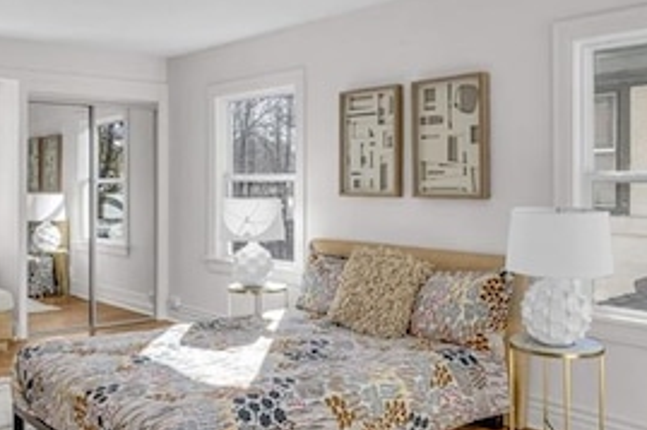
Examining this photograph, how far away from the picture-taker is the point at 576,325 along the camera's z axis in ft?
11.4

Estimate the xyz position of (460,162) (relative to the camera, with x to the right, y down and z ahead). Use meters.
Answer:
(0.77, -0.31, 4.31)

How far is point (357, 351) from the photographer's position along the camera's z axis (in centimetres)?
363

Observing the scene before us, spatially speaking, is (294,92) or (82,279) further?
(82,279)

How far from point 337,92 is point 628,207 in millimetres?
2080

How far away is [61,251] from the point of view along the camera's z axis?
6.34 metres

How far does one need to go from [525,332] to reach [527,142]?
1.03 metres

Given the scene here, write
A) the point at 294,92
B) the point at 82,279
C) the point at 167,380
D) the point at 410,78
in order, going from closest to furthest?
1. the point at 167,380
2. the point at 410,78
3. the point at 294,92
4. the point at 82,279

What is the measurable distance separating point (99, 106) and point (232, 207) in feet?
6.10

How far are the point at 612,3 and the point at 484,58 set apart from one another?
0.75 metres

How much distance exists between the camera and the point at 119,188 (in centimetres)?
641

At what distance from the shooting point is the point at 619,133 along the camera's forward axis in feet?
12.5

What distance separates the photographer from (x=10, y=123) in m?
5.99

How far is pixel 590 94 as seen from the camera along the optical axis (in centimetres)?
387

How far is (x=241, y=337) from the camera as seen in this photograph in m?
3.85

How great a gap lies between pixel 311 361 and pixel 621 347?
1.53 meters

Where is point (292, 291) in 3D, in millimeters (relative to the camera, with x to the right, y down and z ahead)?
(-244, 561, 5447)

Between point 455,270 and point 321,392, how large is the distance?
1.51 meters

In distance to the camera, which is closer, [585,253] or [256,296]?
[585,253]

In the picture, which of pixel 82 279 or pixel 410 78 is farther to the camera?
pixel 82 279

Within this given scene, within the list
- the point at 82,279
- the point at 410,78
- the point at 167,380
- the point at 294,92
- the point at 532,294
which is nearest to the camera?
the point at 167,380

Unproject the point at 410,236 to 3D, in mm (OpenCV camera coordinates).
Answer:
(526, 130, 4676)

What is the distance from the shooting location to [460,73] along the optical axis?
4.33 m
